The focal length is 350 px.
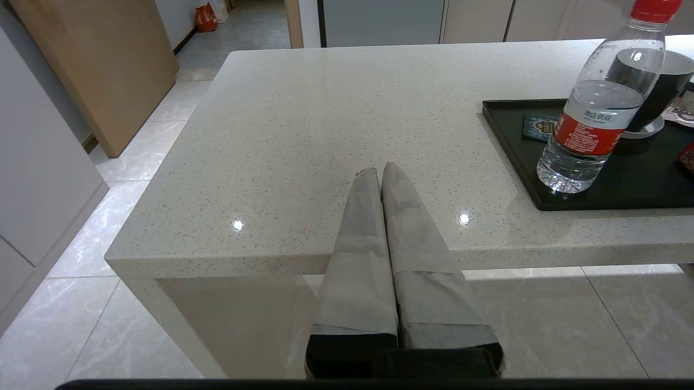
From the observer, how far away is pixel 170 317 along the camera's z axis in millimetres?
465

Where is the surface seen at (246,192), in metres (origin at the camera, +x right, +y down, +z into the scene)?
(-0.130, -0.011, 0.444)

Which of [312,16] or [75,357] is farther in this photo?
[312,16]

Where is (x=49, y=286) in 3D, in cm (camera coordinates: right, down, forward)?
(-120.7, 34.8, 138.3)

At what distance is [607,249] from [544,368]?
918 millimetres

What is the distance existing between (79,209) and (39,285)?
0.358m

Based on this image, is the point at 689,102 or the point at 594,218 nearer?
the point at 594,218

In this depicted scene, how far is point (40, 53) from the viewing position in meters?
1.574

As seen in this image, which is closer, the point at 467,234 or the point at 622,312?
the point at 467,234

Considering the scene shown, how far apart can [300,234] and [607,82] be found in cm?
34.8

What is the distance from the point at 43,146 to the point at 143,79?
3.600ft

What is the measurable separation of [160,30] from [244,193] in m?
2.829

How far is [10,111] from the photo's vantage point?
4.133 ft

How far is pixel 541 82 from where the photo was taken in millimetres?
655

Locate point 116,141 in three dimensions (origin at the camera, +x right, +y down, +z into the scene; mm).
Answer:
(-1321, -335, 1963)

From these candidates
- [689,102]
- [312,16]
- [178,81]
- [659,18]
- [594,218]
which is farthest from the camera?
[178,81]

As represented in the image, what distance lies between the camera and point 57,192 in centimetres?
146.7

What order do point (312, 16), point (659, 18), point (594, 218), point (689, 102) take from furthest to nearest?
point (312, 16), point (689, 102), point (594, 218), point (659, 18)

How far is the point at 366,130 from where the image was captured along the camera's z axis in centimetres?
55.2

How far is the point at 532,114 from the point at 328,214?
390 millimetres

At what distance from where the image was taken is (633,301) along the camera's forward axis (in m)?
1.223

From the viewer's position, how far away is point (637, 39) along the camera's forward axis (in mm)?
316

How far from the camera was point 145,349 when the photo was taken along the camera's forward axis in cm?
119.2
